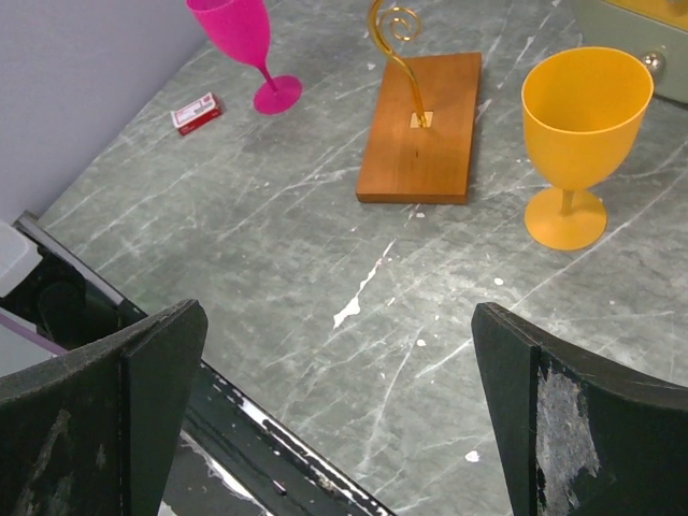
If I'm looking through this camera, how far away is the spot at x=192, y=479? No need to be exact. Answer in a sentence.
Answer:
The picture puts the spot at x=192, y=479 at a depth of 43 cm.
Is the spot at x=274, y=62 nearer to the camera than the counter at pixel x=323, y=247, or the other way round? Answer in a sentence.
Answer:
Between the counter at pixel x=323, y=247 and the spot at x=274, y=62, the one that comes first in depth is the counter at pixel x=323, y=247.
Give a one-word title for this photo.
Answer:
Tabletop
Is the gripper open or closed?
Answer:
The gripper is open, with a wide gap between its two fingers.
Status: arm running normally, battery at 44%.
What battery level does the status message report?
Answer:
44%
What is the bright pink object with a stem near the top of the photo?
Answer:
A plastic goblet
